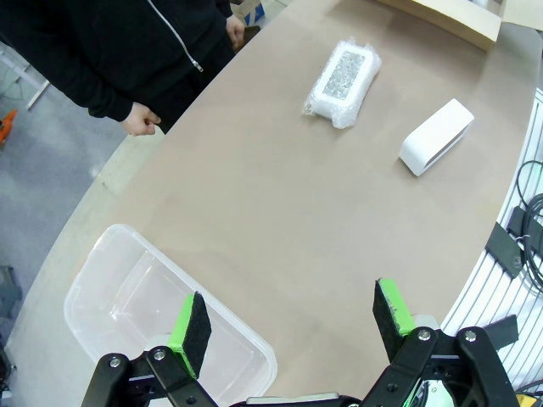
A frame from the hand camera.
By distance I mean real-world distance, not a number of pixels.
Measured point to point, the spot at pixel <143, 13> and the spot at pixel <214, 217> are 0.43 m apart.
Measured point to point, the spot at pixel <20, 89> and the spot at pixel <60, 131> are 1.25 m apart.
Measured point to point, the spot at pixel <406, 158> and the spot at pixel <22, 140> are 2.91 m apart.
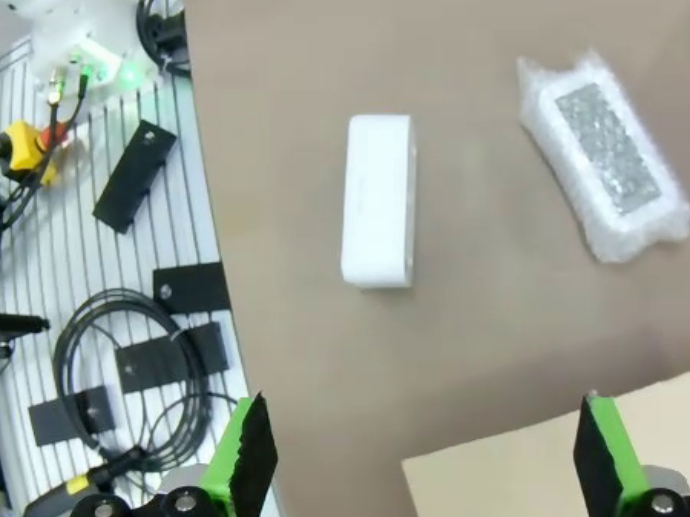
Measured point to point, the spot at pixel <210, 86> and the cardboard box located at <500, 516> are 0.48 m apart.
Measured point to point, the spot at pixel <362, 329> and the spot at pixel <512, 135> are 0.21 m apart.
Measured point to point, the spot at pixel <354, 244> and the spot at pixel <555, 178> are 0.19 m apart.
